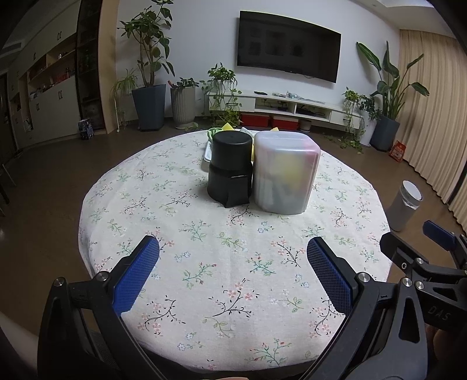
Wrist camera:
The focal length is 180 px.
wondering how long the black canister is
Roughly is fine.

About 0.14 m

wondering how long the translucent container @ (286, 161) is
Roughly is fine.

About 0.15 m

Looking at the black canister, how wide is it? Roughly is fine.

About 0.08 m

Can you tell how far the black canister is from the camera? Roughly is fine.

About 0.29 m

